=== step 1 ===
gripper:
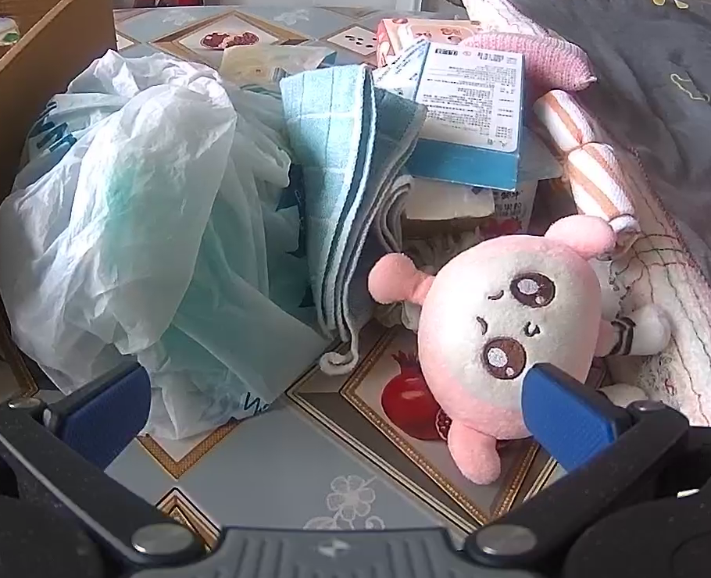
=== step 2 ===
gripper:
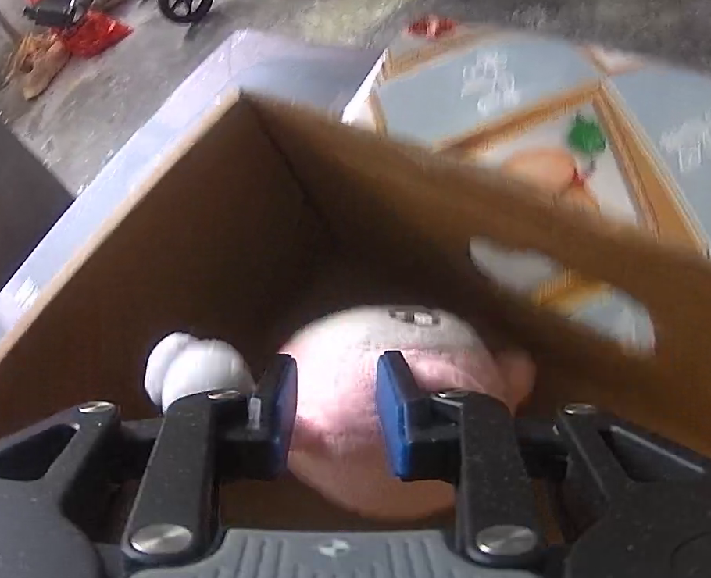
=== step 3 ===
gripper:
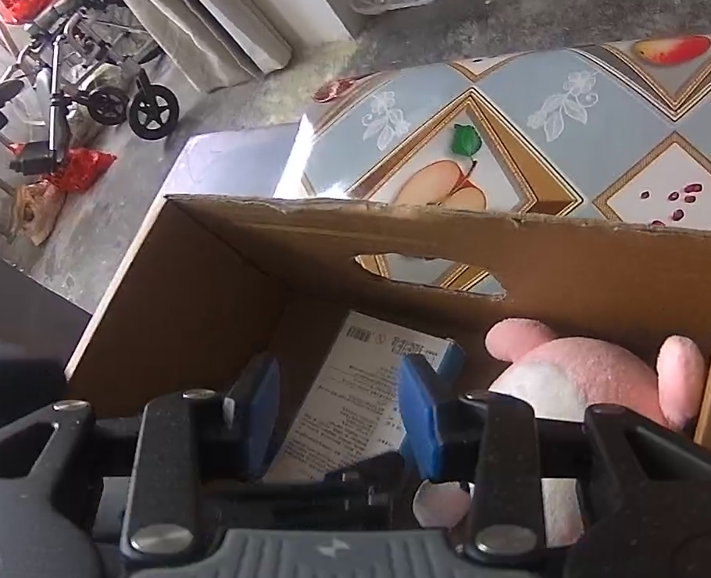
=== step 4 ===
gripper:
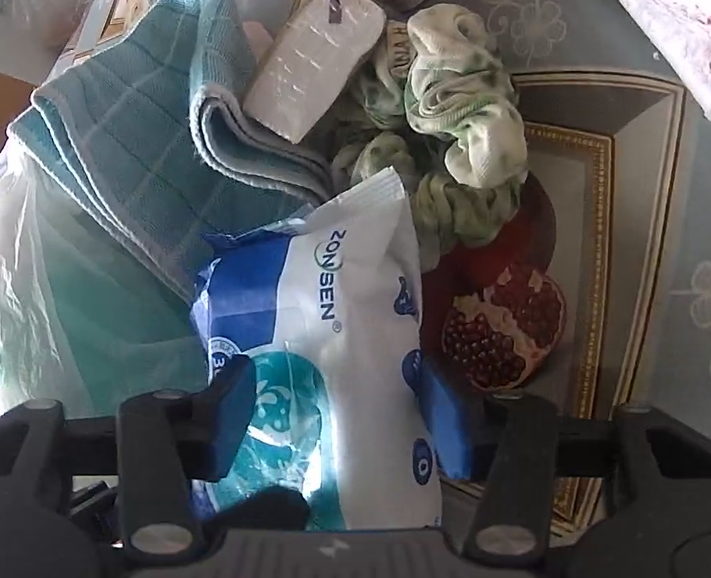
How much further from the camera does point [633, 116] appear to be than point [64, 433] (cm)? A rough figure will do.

Just about 7 cm.

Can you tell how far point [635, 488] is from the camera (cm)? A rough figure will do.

7 cm from the camera.

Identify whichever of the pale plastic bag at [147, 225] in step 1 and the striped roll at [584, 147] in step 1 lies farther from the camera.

It would be the striped roll.

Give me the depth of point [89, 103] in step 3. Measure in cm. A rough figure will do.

Close to 177 cm.

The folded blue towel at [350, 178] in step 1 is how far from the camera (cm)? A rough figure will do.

The camera is 29 cm from the folded blue towel at [350, 178] in step 1.

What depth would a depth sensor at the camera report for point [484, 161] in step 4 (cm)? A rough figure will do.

That's 15 cm.

